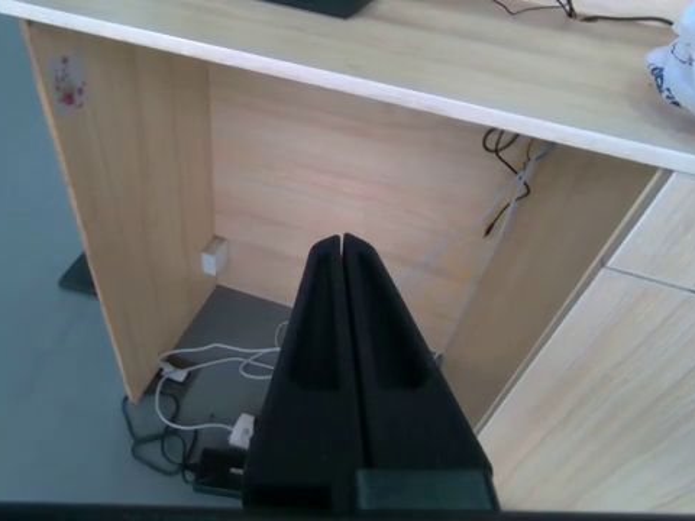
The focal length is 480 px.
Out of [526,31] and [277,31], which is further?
[526,31]

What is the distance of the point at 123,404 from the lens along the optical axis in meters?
1.120

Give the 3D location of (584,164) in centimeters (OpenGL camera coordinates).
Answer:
(33.0, 13.5, -70.1)

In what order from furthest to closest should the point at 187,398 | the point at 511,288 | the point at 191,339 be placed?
the point at 191,339 → the point at 187,398 → the point at 511,288

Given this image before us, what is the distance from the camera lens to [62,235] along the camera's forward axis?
1457mm

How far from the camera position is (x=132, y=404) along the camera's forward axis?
1.123m

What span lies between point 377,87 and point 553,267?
38.1cm

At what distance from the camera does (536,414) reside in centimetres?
75.4

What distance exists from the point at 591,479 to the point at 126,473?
0.924 m

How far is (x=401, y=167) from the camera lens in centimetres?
105.9

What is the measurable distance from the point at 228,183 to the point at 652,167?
91.4 centimetres

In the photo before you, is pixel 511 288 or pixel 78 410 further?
pixel 78 410

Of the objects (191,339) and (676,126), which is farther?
(191,339)

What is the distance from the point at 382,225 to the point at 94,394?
823 mm

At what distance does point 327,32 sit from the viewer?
0.596 metres

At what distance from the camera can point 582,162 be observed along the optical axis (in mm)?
709

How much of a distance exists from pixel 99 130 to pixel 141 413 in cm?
69.5

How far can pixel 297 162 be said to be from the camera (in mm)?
1107

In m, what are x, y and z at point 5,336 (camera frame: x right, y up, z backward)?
(-0.912, -0.203, -1.194)

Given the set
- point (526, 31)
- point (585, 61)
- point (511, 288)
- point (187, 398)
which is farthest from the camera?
point (187, 398)

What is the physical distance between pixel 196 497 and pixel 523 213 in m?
0.905

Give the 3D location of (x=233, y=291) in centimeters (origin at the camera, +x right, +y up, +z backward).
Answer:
(-34.2, -9.4, -140.8)

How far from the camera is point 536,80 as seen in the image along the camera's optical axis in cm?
56.8
